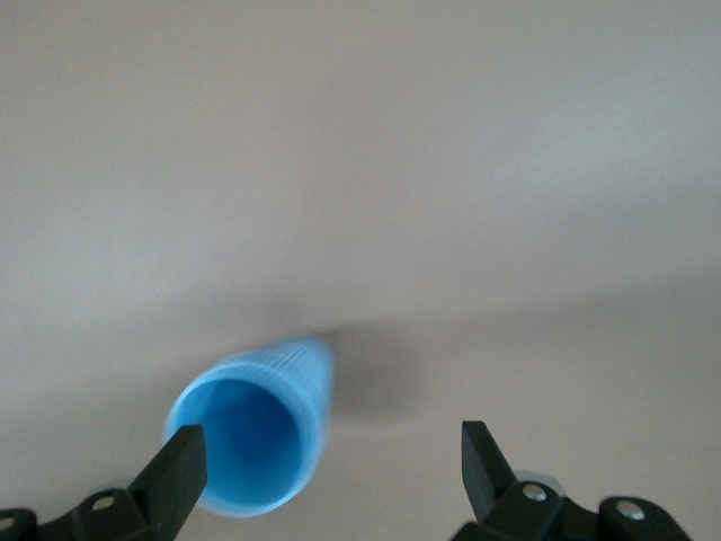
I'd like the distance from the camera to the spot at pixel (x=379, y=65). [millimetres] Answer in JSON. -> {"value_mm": 337}
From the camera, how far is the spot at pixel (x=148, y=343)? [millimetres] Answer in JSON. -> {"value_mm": 378}
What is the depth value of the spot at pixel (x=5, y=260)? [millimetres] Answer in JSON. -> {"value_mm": 384}
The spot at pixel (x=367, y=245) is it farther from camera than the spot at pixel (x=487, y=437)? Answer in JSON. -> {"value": true}
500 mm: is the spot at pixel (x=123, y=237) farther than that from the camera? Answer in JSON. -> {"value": false}
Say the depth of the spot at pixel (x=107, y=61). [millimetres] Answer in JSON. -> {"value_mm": 356}
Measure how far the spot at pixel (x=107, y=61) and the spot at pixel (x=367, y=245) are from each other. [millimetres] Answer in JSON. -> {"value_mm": 263}
